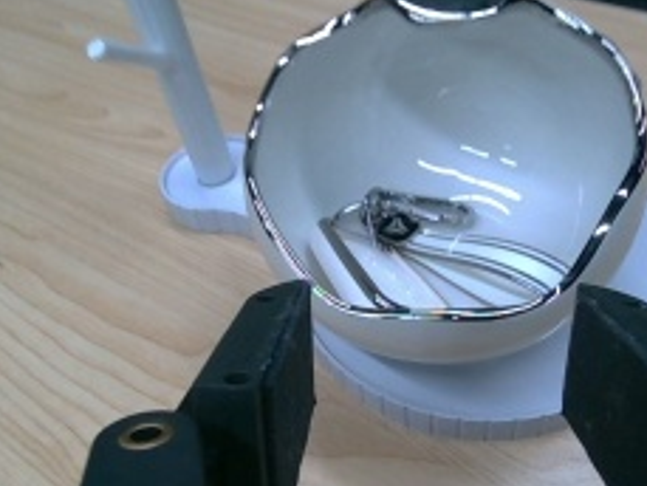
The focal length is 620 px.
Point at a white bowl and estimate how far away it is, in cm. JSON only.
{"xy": [447, 148], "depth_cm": 26.0}
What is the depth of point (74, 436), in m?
0.248
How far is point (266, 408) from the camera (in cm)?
7.5
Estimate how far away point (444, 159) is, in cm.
26.2
